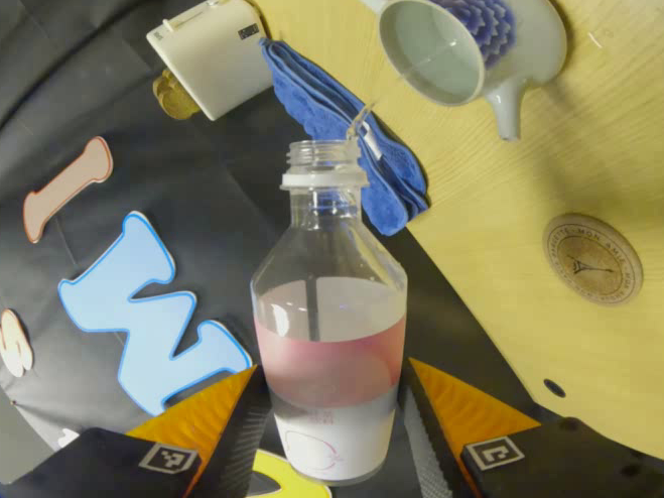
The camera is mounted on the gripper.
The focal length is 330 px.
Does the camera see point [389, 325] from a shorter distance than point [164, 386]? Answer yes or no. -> yes
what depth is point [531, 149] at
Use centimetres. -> ~18.6 cm
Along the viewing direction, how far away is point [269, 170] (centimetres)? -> ~50.5 cm
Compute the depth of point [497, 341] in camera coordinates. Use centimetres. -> ~49.8 cm
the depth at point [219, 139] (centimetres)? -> ~50.3 cm
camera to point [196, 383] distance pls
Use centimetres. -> ~48.3 cm
